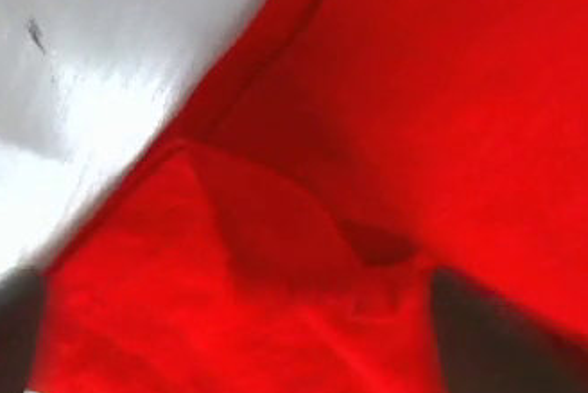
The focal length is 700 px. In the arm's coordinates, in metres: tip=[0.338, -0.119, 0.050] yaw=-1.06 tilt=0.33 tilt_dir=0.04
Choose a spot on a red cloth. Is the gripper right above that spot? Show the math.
Red cloth: pixel (520, 72)
Spot straight below the gripper: (196, 201)
Error right in the picture ≈ 0.079 m
Error up in the picture ≈ 0.032 m
Picture right, in the arm's axes = (cos(yaw), sin(yaw)) = (cos(-1.06), sin(-1.06)) = (0.489, -0.872)
Picture up, in the arm's axes = (-sin(yaw), cos(yaw)) = (0.872, 0.489)
Move = error right × picture right + error up × picture up = 0.079 × (0.489, -0.872) + 0.032 × (0.872, 0.489) = (0.067, -0.053) m
Target = tip + move = (0.338, -0.119) + (0.067, -0.053) = (0.405, -0.172) m
Distance to move = √(0.067² + (-0.053)²) = 0.085 m
Lined up (within 0.02 m)? 0.085 ≥ 0.02, so no
